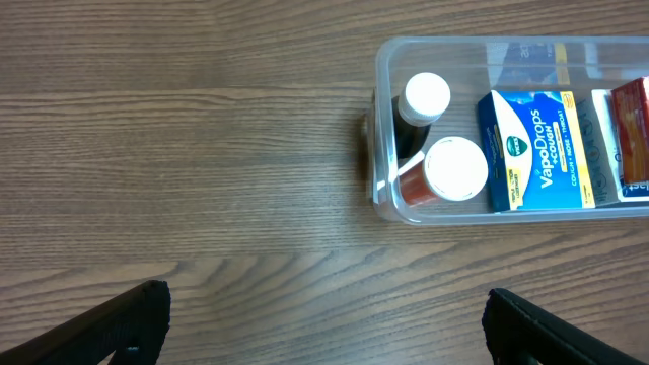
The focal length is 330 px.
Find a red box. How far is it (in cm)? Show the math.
Location: (630, 94)
Endpoints: (630, 82), (630, 183)
Span in the image = 183 − 82 = 101 px
Physical span ≈ 8.5 cm
Depth = focal length × physical span ÷ span in the image = 330 × 8.5 ÷ 101 = 27.8 cm
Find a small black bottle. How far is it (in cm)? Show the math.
Location: (420, 105)
Endpoints: (392, 101), (430, 124)
Span in the image = √((430 − 392)² + (124 − 101)²) = 44 px
Physical span ≈ 3.0 cm
Depth = focal length × physical span ÷ span in the image = 330 × 3.0 ÷ 44 = 22.5 cm
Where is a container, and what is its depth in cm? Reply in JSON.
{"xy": [578, 65], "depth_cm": 27.0}
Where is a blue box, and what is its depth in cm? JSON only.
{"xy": [539, 178], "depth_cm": 28.6}
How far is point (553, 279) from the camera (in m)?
0.306
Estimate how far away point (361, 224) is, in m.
0.301
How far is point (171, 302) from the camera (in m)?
0.275
